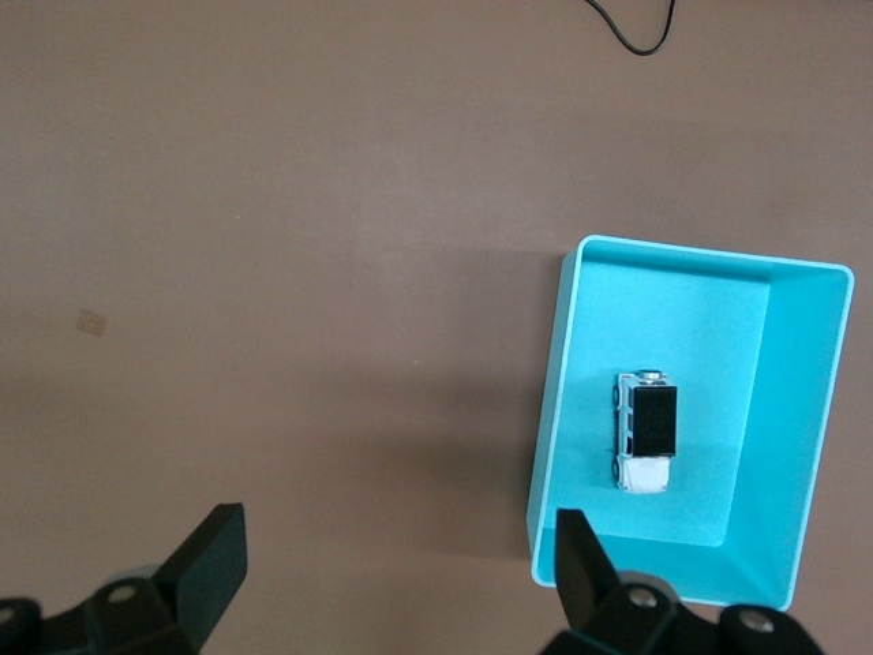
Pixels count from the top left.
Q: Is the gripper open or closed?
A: Open
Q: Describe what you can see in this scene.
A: A bright blue rectangular bin sits on a plain brown surface, with a small white toy vehicle with a black roof inside it. Two dark gripper fingers reach in from the bottom edge, and part of a black cable shows at the top.
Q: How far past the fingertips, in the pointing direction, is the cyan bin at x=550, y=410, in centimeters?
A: 33.7 centimeters
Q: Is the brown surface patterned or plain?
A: Mostly plain, with a few small marks
